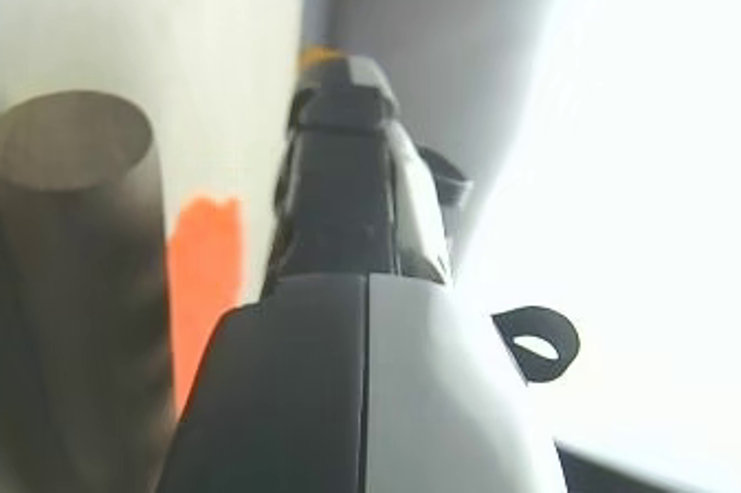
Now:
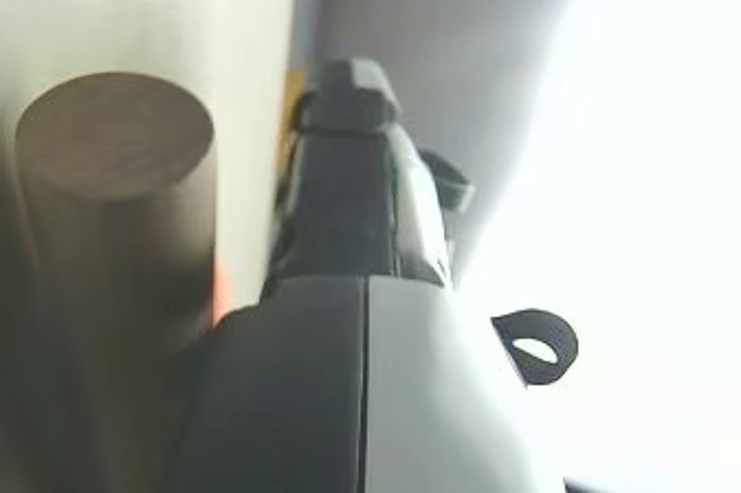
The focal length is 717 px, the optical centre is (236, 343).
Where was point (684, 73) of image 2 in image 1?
[669, 50]
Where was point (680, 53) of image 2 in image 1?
[664, 32]
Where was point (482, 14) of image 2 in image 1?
out of view
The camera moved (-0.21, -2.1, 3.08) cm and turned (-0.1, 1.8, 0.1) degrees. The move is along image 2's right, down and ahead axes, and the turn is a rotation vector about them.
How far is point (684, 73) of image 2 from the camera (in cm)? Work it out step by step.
In image 1: (669, 50)
Lens distortion: too large to triangulate
Depth ≈ 30.0 cm
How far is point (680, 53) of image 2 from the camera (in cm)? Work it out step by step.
In image 1: (664, 32)
Lens distortion: too large to triangulate
Depth ≈ 29.5 cm
